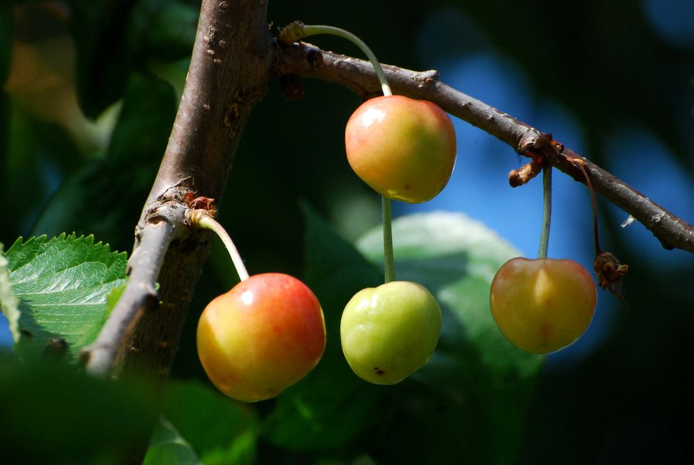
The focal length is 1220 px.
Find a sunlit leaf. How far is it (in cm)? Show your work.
Position in the image: (62, 290)
Edge pixels: (34, 354), (85, 237)
Span in pixels = sqrt((85 - 34)^2 + (354 - 237)^2) = 128 px
Real span: about 2.2 cm
Distance from the camera = focal length * real span / span in pixels = 1220 * 2.2 / 128 = 21.0 cm
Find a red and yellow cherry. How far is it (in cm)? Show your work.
Position in the image: (261, 337)
Edge pixels: (211, 380), (312, 292)
Span in pixels = sqrt((312 - 211)^2 + (380 - 292)^2) = 134 px
Real span: about 2.2 cm
Distance from the camera = focal length * real span / span in pixels = 1220 * 2.2 / 134 = 20.0 cm
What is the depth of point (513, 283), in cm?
21.8
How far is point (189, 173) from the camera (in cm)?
22.2
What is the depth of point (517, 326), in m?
0.22
